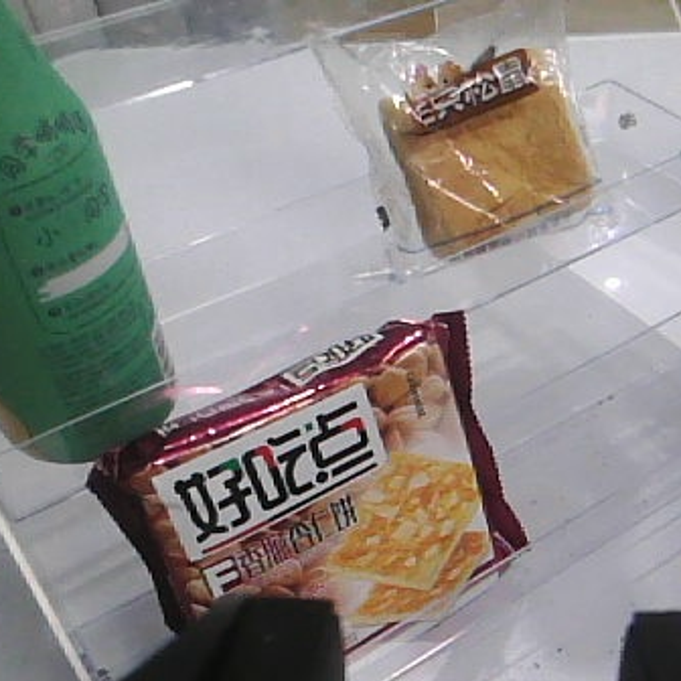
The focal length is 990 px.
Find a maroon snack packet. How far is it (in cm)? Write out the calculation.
Location: (341, 481)
Opposite edges: (156, 588), (483, 435)
Size in pixels = √((483 - 156)² + (588 - 435)²) = 361 px
Physical size ≈ 13.6 cm
Depth = focal length · physical size / size in pixels = 990 · 13.6 / 361 = 37.3 cm
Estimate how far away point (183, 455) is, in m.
0.33
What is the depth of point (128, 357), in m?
0.35
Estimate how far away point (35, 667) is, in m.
0.42
